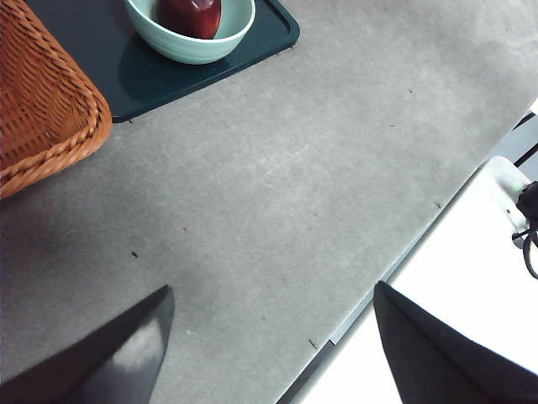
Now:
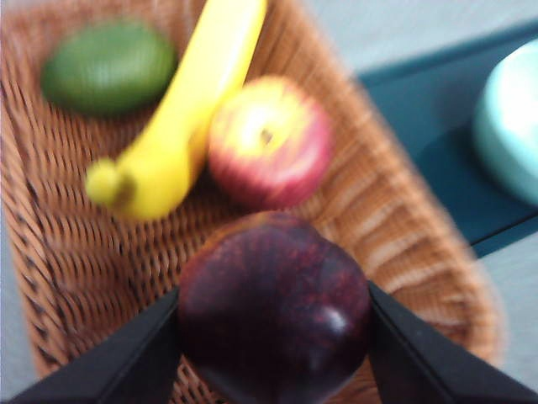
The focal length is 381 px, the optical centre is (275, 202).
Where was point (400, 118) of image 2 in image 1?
[78, 18]
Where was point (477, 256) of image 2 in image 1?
[144, 108]
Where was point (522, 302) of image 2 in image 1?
[181, 135]
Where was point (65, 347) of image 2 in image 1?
out of view
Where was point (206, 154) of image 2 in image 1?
out of view
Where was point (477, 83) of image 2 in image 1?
out of view
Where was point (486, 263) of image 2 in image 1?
[153, 114]
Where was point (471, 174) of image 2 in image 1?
[139, 56]
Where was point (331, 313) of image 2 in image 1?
out of view
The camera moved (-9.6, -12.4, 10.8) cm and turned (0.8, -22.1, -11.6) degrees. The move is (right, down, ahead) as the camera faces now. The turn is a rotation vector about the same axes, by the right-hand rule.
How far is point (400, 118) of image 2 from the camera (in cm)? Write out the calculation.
Same point in image 1: (78, 18)
Lens distortion: small
Without the rotation = (78, 18) rotated by (-0.8, 22.1, 11.6) degrees = (275, 23)
Parallax in x = 275 - 400 = -125 px
Pixels from centre = 275 - 275 = 0 px
Depth = (focal length * move right - pixels from centre * move ahead) / parallax = (381 * (-9.6) - 0 * 10.8) / (-125) = (-3657.6 - 0) / (-125) = -3657.6 / (-125) = 29.3 cm
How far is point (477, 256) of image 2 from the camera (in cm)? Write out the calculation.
Same point in image 1: (144, 108)
Lens distortion: small
Without the rotation = (144, 108) rotated by (-0.8, 22.1, 11.6) degrees = (315, 109)
Parallax in x = 315 - 477 = -162 px
Pixels from centre = 315 - 275 = 40 px
Depth = (focal length * move right - pixels from centre * move ahead) / parallax = (381 * (-9.6) - 40 * 10.8) / (-162) = (-3657.6 - 432) / (-162) = -4089.6 / (-162) = 25.2 cm
